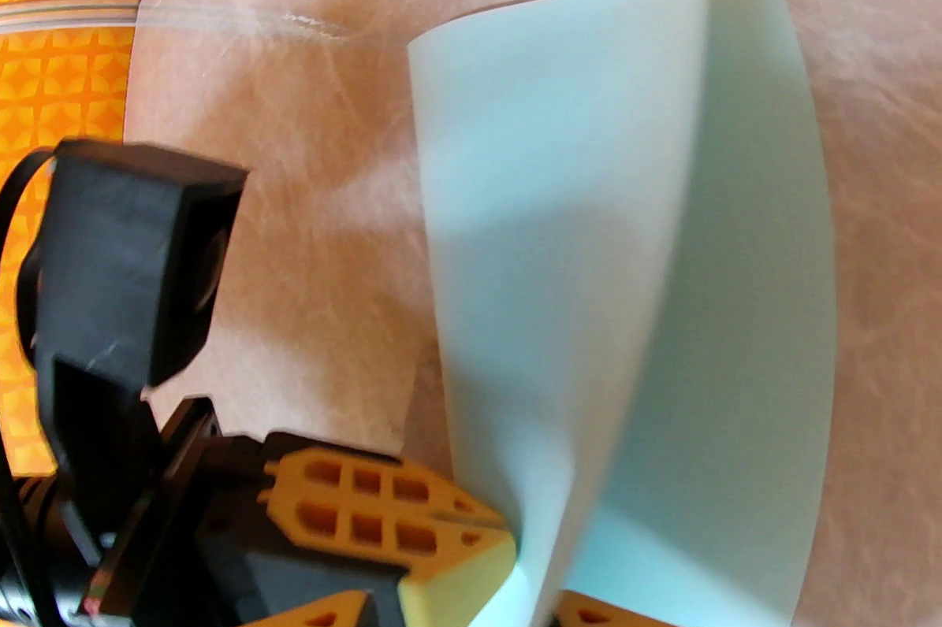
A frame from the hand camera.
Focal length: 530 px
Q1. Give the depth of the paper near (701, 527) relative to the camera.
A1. 3.7 inches

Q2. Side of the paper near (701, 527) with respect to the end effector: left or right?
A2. right

